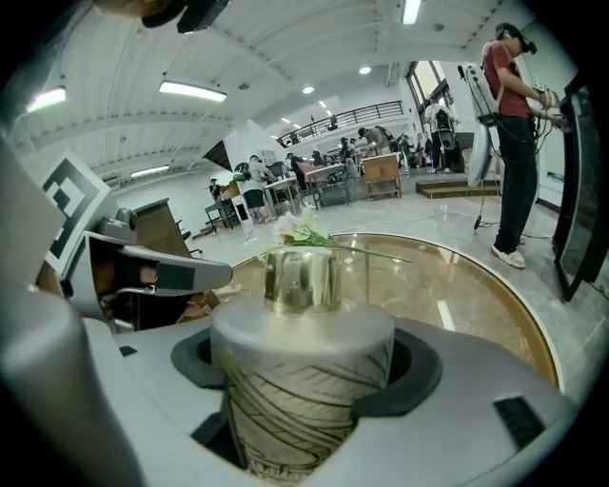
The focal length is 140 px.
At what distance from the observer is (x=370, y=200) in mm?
2517

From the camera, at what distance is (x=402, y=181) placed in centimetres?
245.2

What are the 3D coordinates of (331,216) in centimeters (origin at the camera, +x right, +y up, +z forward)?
(44.6, 35.1, 219.0)

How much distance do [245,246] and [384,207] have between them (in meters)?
2.129

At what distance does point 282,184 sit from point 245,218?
4.432 feet

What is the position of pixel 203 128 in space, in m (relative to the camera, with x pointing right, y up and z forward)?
(-2.588, 2.855, 2.703)

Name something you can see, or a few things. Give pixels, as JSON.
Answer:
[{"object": "container", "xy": [305, 380]}]

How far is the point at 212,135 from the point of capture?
10.110 ft

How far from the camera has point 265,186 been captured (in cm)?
310.3

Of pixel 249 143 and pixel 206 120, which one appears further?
pixel 249 143

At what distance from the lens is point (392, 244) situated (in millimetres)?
281

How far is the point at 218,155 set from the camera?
4089 millimetres

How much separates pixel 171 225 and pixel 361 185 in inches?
117.81

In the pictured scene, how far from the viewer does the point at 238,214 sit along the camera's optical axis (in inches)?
136.88

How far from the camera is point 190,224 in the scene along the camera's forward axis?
4636 mm

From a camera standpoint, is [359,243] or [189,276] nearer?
[189,276]

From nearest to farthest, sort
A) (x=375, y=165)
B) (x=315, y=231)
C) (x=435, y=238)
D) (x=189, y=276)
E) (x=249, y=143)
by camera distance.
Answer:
(x=189, y=276), (x=315, y=231), (x=435, y=238), (x=375, y=165), (x=249, y=143)

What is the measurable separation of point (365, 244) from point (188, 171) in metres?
6.413
